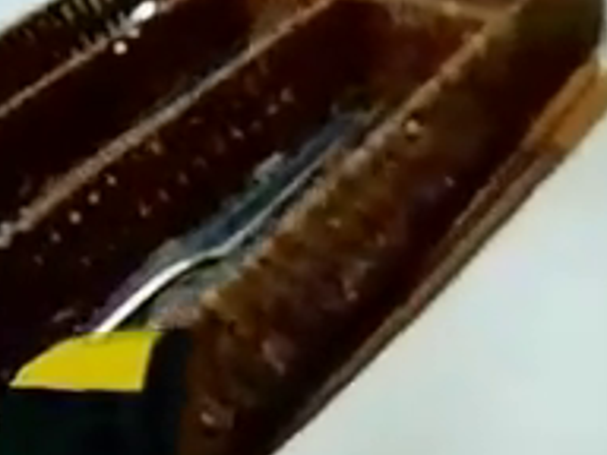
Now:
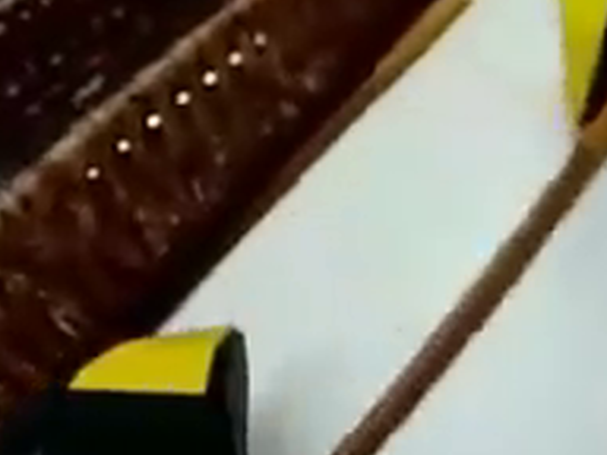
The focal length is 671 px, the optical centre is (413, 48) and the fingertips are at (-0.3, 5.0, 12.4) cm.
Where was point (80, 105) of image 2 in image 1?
[266, 179]
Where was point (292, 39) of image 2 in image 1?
[453, 125]
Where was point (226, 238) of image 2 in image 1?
[413, 302]
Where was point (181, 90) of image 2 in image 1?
[376, 173]
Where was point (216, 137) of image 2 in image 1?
[399, 210]
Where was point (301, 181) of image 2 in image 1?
[477, 258]
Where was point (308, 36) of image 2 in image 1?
[466, 122]
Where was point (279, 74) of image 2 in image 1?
[442, 155]
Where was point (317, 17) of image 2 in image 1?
[474, 106]
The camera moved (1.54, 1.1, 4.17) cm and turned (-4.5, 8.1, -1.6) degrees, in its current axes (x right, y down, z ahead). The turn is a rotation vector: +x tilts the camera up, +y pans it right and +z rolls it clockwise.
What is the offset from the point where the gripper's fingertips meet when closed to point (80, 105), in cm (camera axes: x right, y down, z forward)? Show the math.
In image 1: (266, 179)
Lens distortion: too large to triangulate
Depth ≈ 20.6 cm
Right of the camera ≈ -11.3 cm
Down from the camera ≈ 1.9 cm
From the fingertips = (right, down, depth) − fingertips = (-11.3, 1.9, 20.6) − (-0.3, 5.0, 12.4) = (-11.0, -3.1, 8.2) cm
Between the fingers? no
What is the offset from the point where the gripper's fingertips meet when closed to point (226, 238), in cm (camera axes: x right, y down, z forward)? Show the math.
In image 1: (413, 302)
Lens distortion: too large to triangulate
Depth ≈ 17.0 cm
Right of the camera ≈ -5.0 cm
Down from the camera ≈ 5.1 cm
From the fingertips = (right, down, depth) − fingertips = (-5.0, 5.1, 17.0) − (-0.3, 5.0, 12.4) = (-4.7, 0.1, 4.6) cm
Between the fingers? no
